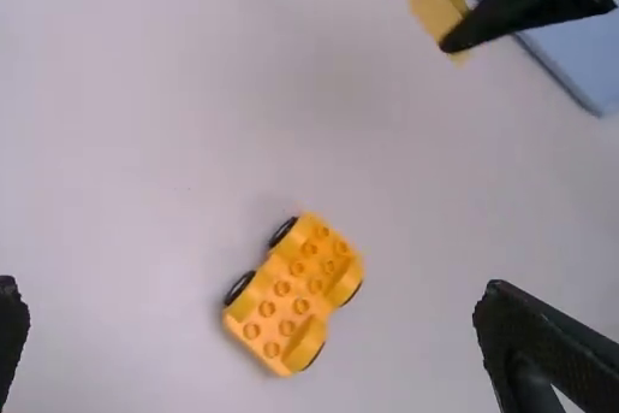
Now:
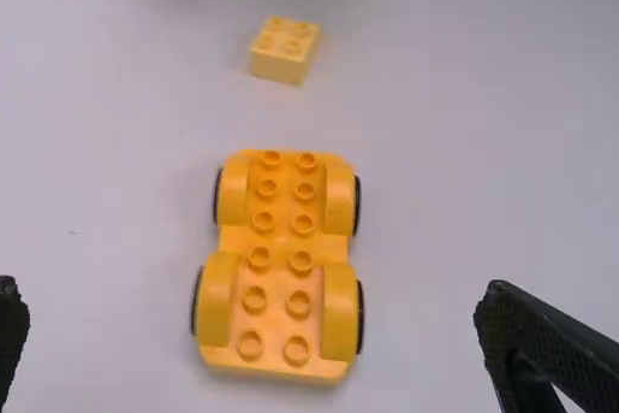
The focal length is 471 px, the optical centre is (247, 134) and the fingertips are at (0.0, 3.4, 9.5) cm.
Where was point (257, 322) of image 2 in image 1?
[261, 321]
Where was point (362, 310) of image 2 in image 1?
[317, 353]
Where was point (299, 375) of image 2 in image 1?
[265, 360]
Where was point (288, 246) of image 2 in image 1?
[301, 292]
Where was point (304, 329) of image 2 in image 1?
[282, 341]
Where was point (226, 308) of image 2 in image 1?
[253, 307]
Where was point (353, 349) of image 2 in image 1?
[300, 368]
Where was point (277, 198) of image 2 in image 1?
[312, 259]
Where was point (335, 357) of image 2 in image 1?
[288, 365]
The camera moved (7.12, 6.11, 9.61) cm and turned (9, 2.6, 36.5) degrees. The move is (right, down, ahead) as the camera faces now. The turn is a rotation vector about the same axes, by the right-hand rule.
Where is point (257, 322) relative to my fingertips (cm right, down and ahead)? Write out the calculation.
Match in image 1: (261, 321)
Lens distortion: small
Without the rotation = (261, 321) rotated by (-9, -2.6, -36.5) degrees = (381, 364)
Disparity in x = 381 - 257 = 124 px
Pixels from centre = 381 - 247 = 134 px
Depth = (focal length * move right - pixels from centre * move ahead) / disparity = (471 * 7.12 - 134 * 9.61) / 124 = (3353.52 - 1287.74) / 124 = 2065.78 / 124 = 16.7 cm
Right of the camera = (x - centre x) * depth / focal length = (257 - 247) * 16.7 / 471 = 0.4 cm
Down from the camera = (y - centre y) * depth / focal length = (322 - 134) * 16.7 / 471 = 6.7 cm
Offset = (right, down, depth) - fingertips = (0.4, 6.7, 16.7) - (0.0, 3.4, 9.5) = (0.4, 3.3, 7.2) cm
Between the fingers? no
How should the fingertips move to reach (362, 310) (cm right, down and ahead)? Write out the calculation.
Match in image 1: (317, 353)
Lens distortion: small
Without the rotation = (317, 353) rotated by (-9, -2.6, -36.5) degrees = (449, 355)
Disparity in x = 449 - 362 = 87 px
Pixels from centre = 449 - 247 = 202 px
Depth = (focal length * move right - pixels from centre * move ahead) / disparity = (471 * 7.12 - 202 * 9.61) / 87 = (3353.52 - 1941.22) / 87 = 1412.3 / 87 = 16.2 cm
Right of the camera = (x - centre x) * depth / focal length = (362 - 247) * 16.2 / 471 = 4.0 cm
Down from the camera = (y - centre y) * depth / focal length = (310 - 134) * 16.2 / 471 = 6.1 cm
Offset = (right, down, depth) - fingertips = (4.0, 6.1, 16.2) - (0.0, 3.4, 9.5) = (4.0, 2.7, 6.7) cm
Between the fingers? no
